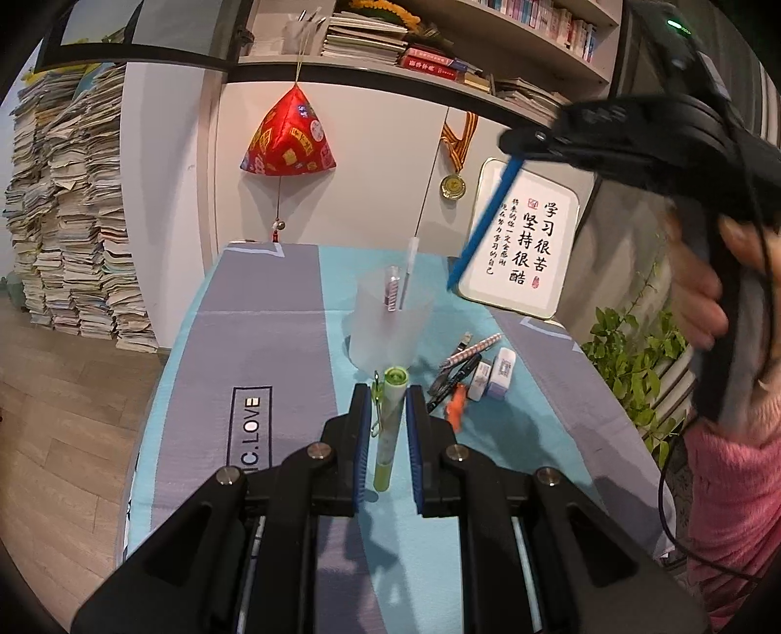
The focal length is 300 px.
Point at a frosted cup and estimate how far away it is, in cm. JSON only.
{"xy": [383, 337], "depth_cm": 27.3}
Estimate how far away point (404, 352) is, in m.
0.294
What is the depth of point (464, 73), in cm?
54.0
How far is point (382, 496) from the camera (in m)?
0.208
